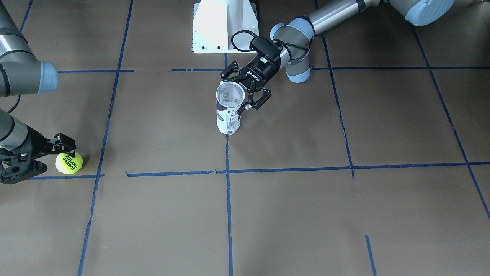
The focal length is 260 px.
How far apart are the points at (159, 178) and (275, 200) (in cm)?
36.3
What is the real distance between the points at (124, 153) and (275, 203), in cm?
50.1
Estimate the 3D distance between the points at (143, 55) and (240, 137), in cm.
50.0
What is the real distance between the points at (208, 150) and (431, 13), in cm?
75.9
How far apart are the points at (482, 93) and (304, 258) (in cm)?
93.7
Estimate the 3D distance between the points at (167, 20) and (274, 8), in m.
0.455
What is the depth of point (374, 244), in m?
0.762
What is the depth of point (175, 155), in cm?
84.7
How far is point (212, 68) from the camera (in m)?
0.996
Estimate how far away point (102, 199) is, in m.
0.781
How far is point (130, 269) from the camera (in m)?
0.714
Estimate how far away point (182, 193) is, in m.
0.803
